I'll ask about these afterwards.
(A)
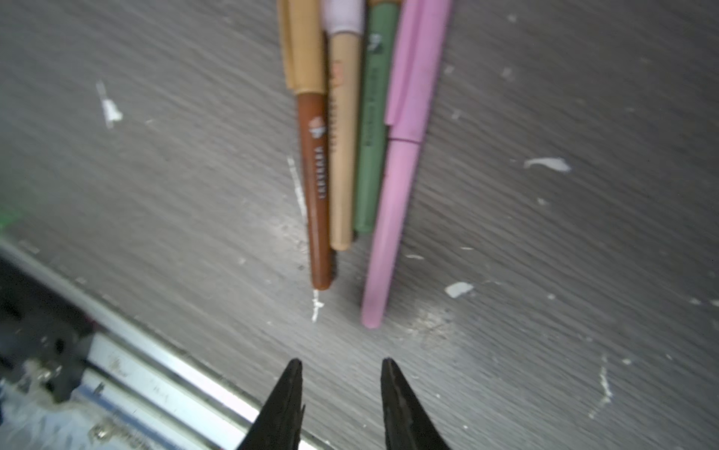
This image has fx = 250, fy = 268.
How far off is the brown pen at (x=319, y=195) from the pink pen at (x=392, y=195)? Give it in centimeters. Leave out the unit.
3.0

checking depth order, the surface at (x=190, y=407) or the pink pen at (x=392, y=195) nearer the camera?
pink pen at (x=392, y=195)

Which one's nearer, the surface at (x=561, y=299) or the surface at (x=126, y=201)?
surface at (x=561, y=299)

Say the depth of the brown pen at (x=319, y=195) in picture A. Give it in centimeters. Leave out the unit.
10.6

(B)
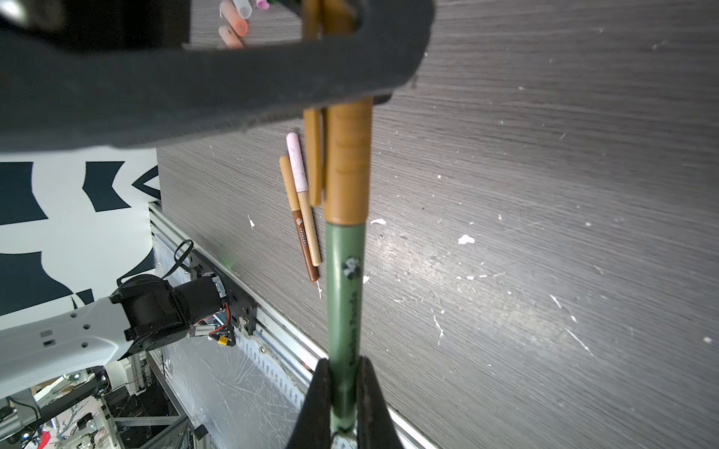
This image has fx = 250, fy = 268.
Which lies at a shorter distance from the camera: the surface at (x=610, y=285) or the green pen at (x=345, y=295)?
green pen at (x=345, y=295)

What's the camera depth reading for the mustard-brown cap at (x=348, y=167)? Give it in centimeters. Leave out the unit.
5.9

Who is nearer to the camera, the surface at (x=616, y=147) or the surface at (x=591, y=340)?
surface at (x=616, y=147)

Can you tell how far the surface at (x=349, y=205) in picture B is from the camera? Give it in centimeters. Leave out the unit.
6.3

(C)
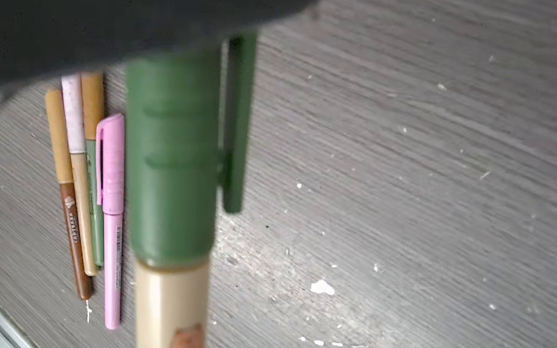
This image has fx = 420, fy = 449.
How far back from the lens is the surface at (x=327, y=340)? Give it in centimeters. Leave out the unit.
22.4

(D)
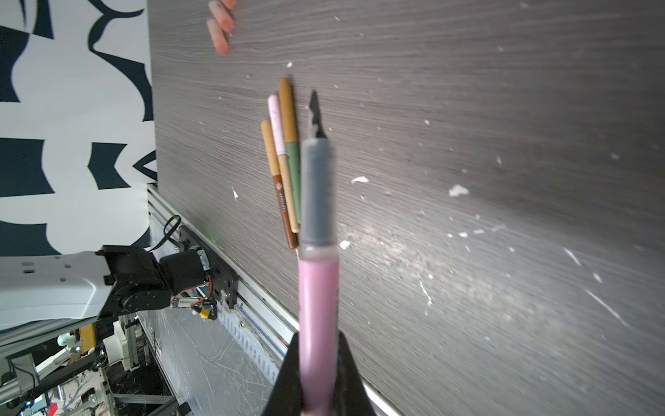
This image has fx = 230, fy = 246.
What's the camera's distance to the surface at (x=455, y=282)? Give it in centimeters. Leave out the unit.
16.7

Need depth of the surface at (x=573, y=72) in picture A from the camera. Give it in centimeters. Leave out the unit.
9.3

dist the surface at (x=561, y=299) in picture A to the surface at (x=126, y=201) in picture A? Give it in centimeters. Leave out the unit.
21.6

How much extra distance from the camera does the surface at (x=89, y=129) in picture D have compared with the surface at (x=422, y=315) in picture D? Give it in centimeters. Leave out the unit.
29.7

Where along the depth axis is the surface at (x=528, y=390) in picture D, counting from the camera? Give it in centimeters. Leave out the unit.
14.9

